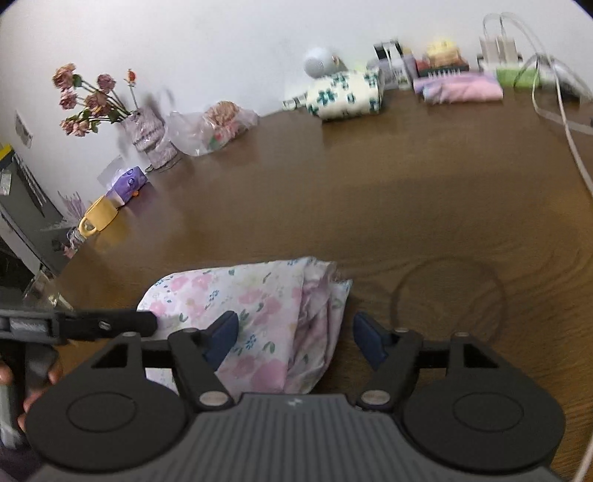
If you stretched a string from the point at [485, 128] straight to the point at [157, 174], how long would it be? -> I get 0.904 meters.
Can you estimate how far the point at [135, 183] is from the point at [445, 148]? -> About 0.856 meters apart.
I'd like to know the distance between the point at [157, 351] and the point at [303, 21]. -> Roughly 0.689 meters.
Give me the depth of the point at [485, 128]. -> Its depth is about 0.248 meters.
Please report the distance between the lens and the point at [157, 351]. -> 0.081 meters, roughly.
i need the depth for the point at [157, 174] -> About 0.815 meters from the camera.
Estimate the distance from the camera to the point at [315, 308]. -> It's roughly 0.143 meters from the lens.
Could you check which is nearer to the camera, the point at [303, 21] or the point at [445, 148]? -> That would be the point at [445, 148].
